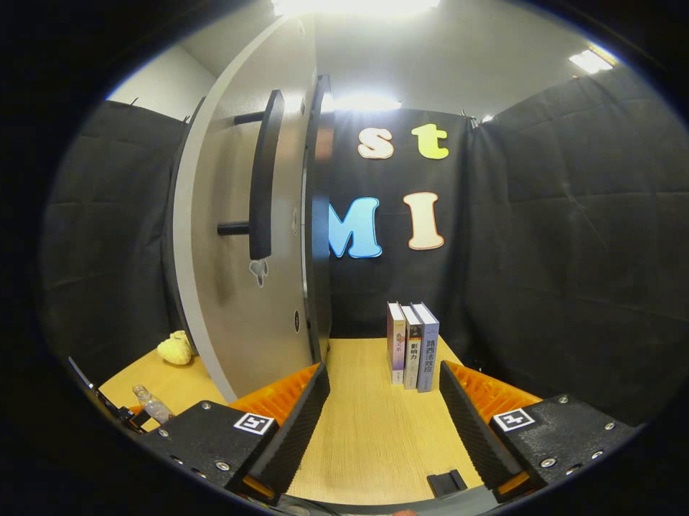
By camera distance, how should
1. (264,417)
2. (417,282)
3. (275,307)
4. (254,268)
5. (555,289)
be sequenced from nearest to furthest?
(264,417)
(254,268)
(275,307)
(555,289)
(417,282)

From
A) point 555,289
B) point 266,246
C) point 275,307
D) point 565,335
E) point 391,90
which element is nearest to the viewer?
point 266,246

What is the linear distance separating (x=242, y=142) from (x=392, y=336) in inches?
22.68

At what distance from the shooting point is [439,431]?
33.6cm

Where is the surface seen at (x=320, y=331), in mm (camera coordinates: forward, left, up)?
(516, 62, -197)

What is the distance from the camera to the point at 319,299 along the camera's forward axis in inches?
21.14

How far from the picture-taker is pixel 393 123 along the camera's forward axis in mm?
1032

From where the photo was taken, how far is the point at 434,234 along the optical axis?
0.967 m

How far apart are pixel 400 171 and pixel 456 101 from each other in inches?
78.77

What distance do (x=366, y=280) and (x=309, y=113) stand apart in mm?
781

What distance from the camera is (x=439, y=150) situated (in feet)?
3.238

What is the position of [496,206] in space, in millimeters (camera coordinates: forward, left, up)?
(792, -636, 261)

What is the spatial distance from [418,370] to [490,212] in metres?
0.790

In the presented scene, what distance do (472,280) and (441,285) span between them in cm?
15.2

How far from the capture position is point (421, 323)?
490 millimetres

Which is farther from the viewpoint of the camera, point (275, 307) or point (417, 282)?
point (417, 282)

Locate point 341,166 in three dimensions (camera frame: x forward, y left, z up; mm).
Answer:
(1031, 26, 503)

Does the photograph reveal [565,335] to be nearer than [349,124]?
Yes

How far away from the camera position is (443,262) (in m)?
0.960

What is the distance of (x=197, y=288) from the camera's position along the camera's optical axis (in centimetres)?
11.7

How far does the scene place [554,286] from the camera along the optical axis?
0.495m

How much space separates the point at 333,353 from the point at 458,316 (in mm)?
618
